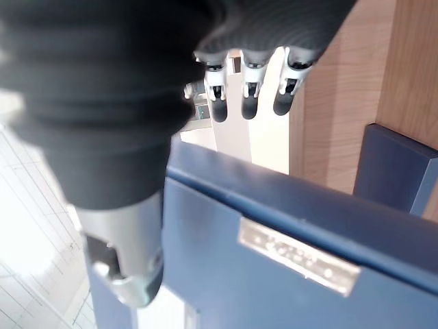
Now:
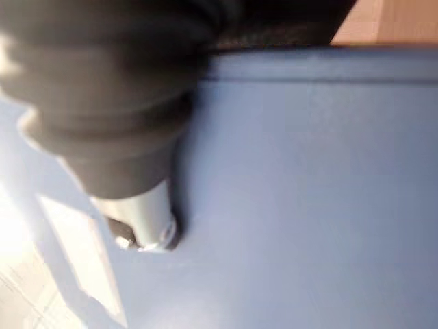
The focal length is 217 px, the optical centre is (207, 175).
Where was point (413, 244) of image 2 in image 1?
out of view
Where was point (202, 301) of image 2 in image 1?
out of view
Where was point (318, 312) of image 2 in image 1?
out of view
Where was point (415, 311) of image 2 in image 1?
out of view
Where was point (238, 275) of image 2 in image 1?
out of view
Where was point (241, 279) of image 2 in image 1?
out of view
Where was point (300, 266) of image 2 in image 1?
out of view
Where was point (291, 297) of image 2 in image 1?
out of view
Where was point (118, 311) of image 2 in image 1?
out of view
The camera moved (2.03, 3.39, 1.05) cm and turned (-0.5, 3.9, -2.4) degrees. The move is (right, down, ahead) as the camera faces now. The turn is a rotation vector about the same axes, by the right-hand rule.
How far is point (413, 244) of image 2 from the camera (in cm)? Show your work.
Match in image 1: out of view, so can't triangulate
Estimated depth ≈ 6.3 cm
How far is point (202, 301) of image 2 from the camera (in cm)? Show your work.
Match in image 1: out of view, so can't triangulate
Estimated depth ≈ 14.2 cm
